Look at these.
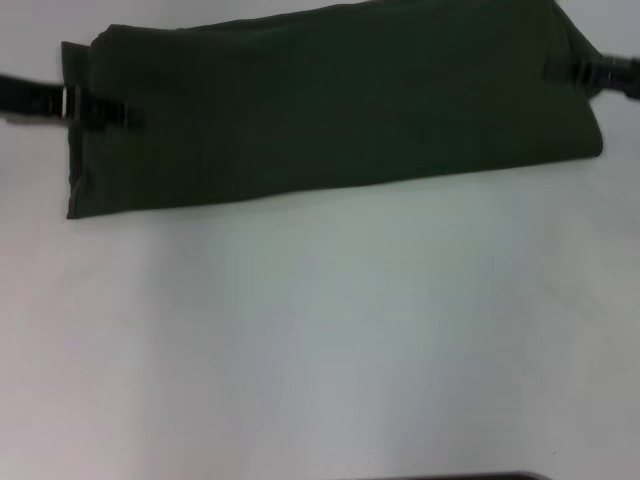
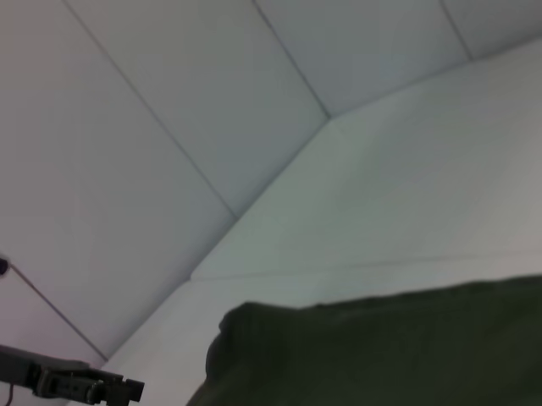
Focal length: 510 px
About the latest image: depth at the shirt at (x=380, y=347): 19.0 inches
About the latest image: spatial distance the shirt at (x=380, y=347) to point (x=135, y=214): 25.4 inches
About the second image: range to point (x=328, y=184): 37.4 inches
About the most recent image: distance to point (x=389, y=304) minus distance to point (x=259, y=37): -27.6 inches
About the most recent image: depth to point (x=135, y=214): 39.3 inches
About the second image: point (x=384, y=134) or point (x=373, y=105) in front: Point (x=384, y=134)
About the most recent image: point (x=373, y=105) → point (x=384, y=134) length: 9.3 inches
